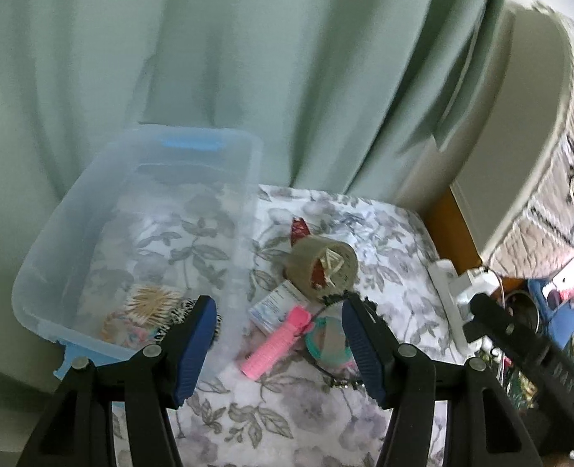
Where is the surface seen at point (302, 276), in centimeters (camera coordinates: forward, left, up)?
(32.5, -1.9, -5.5)

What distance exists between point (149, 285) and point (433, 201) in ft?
1.969

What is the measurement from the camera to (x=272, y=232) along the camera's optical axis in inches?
16.57

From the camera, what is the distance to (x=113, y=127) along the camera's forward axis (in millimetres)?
320

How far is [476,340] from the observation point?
320 millimetres

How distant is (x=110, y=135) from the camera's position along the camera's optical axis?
32.7 centimetres

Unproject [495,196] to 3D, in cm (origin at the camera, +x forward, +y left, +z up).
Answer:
(35.0, -37.9, 6.6)

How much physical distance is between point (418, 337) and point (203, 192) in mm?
435

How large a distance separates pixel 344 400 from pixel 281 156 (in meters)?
0.412

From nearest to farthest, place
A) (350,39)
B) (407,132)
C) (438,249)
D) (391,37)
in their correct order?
(391,37), (350,39), (407,132), (438,249)

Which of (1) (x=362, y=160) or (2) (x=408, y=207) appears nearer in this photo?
(1) (x=362, y=160)

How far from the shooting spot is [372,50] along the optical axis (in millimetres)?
281

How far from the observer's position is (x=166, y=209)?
0.408m

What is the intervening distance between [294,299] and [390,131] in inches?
12.92

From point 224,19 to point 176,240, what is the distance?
340mm

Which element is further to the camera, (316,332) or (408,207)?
(408,207)

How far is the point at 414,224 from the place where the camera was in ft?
1.666

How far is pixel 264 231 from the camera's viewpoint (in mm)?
420

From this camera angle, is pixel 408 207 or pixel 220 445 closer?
pixel 220 445

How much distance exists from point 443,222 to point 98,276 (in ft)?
2.193

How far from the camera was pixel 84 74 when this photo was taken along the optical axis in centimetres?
23.0

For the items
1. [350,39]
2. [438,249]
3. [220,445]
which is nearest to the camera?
[220,445]

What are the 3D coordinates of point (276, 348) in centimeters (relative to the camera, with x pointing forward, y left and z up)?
(27.9, 1.1, -13.4)
